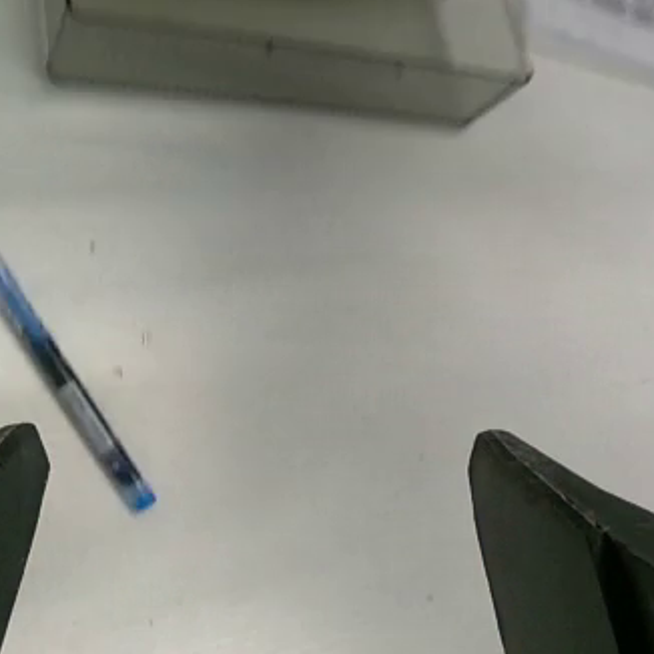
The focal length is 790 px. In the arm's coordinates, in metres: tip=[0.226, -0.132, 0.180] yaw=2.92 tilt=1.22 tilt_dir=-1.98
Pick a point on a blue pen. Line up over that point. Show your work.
Blue pen: at (47, 360)
Going straight down, the gripper lands at: (60, 513)
Error right in the image ≈ -0.012 m
Error up in the image ≈ 0.056 m
Image right, in the arm's axes = (cos(yaw), sin(yaw)) = (cos(2.92), sin(2.92)) = (-0.976, 0.220)
Image up, in the arm's axes = (-sin(yaw), cos(yaw)) = (-0.220, -0.976)
Move = error right * image right + error up * image up = -0.012 * (-0.976, 0.220) + 0.056 * (-0.220, -0.976) = (-0.001, -0.057) m
Target = tip + move = (0.226, -0.132) + (-0.001, -0.057) = (0.225, -0.189) m
Distance to move = sqrt((-0.001)^2 + (-0.057)^2) = 0.057 m
Lined up to begin with (within 0.02 m)? 0.057 >= 0.02, so no
